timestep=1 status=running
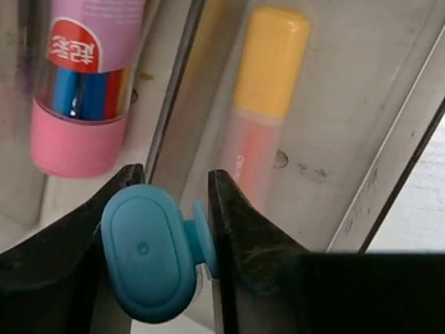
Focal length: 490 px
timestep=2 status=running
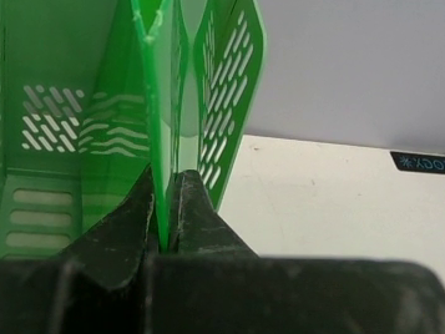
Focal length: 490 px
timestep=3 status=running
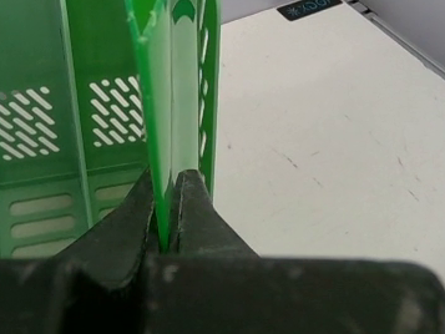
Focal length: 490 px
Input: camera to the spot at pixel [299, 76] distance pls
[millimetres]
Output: Approximately 623 mm.
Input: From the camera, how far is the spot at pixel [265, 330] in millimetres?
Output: Approximately 33 mm.
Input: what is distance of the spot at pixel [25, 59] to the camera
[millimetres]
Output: That's 322 mm.
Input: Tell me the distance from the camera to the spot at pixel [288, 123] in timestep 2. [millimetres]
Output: Looks like 633 mm.
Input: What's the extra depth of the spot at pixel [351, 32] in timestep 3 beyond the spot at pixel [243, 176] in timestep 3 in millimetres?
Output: The spot at pixel [351, 32] in timestep 3 sits 176 mm further back.
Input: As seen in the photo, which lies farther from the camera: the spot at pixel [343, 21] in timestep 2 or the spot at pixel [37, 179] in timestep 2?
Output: The spot at pixel [343, 21] in timestep 2, it's more distant.
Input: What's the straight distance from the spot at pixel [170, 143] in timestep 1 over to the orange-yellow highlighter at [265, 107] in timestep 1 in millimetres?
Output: Roughly 47 mm.
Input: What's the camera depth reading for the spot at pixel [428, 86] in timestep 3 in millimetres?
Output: Close to 648 mm.
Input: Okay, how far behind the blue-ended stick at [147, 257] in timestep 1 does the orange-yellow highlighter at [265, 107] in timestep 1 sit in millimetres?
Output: The orange-yellow highlighter at [265, 107] in timestep 1 is farther by 107 mm.
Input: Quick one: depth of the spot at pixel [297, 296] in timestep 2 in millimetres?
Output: Maybe 34 mm.
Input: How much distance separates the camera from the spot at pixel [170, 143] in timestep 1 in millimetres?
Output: Looks like 218 mm.
